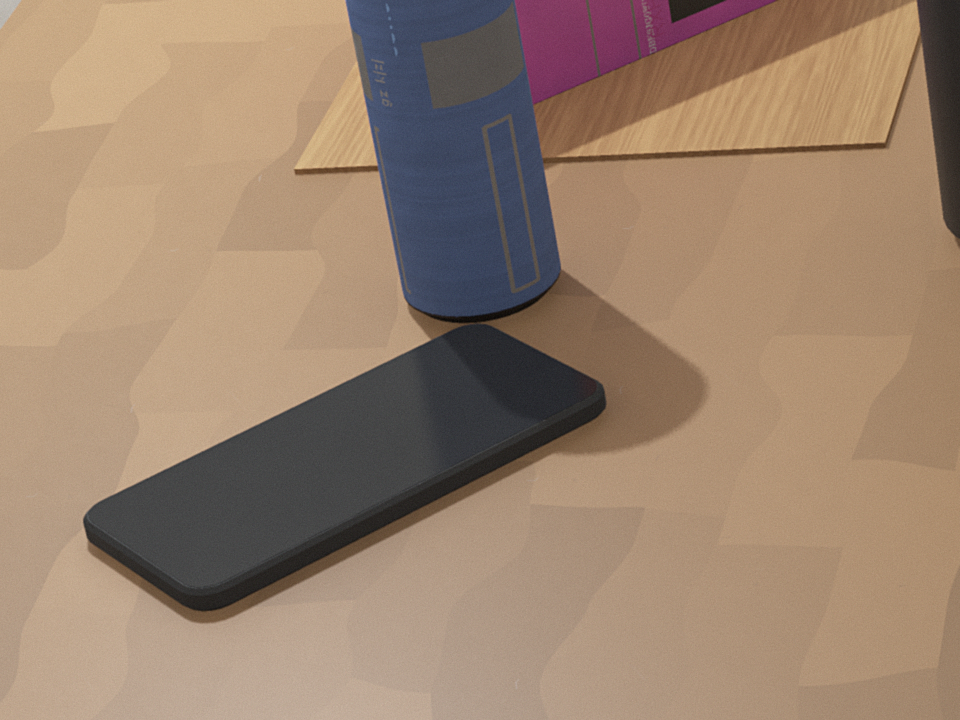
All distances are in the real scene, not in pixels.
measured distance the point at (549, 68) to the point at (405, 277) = 0.5 feet.
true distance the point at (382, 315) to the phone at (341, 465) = 0.4 feet.
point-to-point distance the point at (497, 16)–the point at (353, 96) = 0.7 feet.
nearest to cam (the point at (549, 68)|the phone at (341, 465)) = The phone at (341, 465).
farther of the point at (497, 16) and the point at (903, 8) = The point at (903, 8).
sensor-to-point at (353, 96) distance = 4.8 feet.
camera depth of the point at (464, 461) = 3.9 feet.
